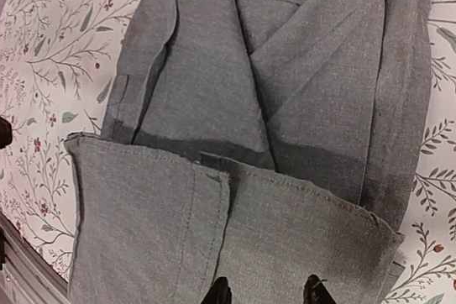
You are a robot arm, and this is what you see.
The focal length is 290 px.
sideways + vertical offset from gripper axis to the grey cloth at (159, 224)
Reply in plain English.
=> Aligning the claw with the grey cloth at (159, 224) in the gripper's own frame takes 6.7 cm to the left and 3.4 cm down.
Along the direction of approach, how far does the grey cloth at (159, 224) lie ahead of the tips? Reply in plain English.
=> Projected onto the approach axis, the distance from the fingertips to the grey cloth at (159, 224) comes to 6.9 cm.
